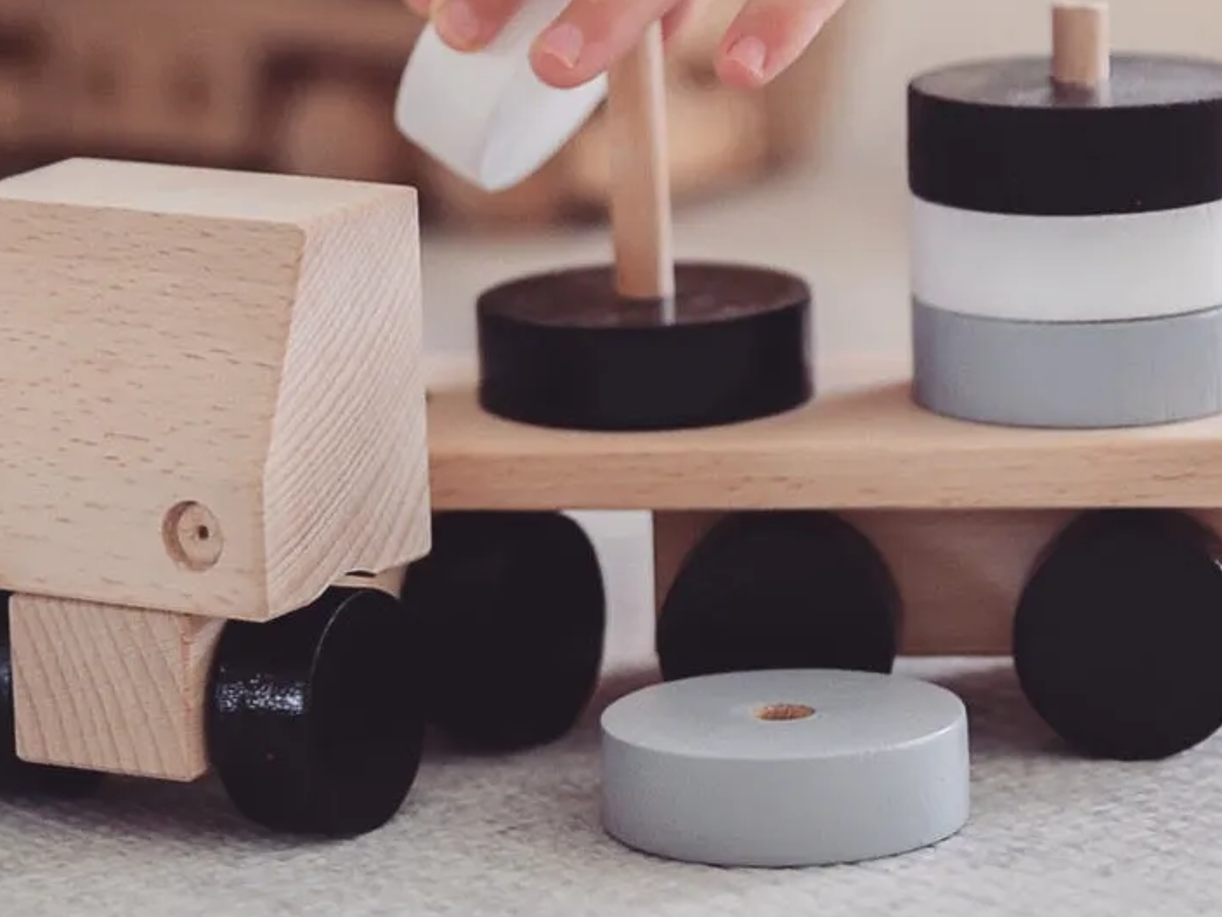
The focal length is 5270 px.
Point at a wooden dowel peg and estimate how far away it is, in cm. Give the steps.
Location: (642, 174)
Opposite edges: (643, 299), (645, 32)
Size in the image = sqrt((645 - 643)^2 + (299 - 32)^2) = 267 px
True size: about 4.3 cm
Depth = focal length * true size / size in the image = 5270 * 4.3 / 267 = 84.9 cm
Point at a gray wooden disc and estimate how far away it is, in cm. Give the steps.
Location: (786, 768)
Opposite edges: (604, 773), (968, 760)
Size in the image = sqrt((968 - 604)^2 + (773 - 760)^2) = 364 px
True size: about 5.5 cm
Depth = focal length * true size / size in the image = 5270 * 5.5 / 364 = 79.6 cm
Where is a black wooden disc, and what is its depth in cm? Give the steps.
Location: (645, 349)
Opposite edges: (482, 356), (806, 344)
Size in the image = sqrt((806 - 482)^2 + (356 - 344)^2) = 324 px
True size: about 5.1 cm
Depth = focal length * true size / size in the image = 5270 * 5.1 / 324 = 83.0 cm
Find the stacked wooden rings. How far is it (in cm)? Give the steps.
Location: (1085, 234)
Opposite edges: (1077, 425), (1096, 11)
Size in the image = sqrt((1096 - 1077)^2 + (425 - 11)^2) = 414 px
True size: about 6.4 cm
Depth = focal length * true size / size in the image = 5270 * 6.4 / 414 = 81.5 cm
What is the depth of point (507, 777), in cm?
83.4
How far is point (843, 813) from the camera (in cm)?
78.7
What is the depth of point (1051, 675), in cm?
82.6
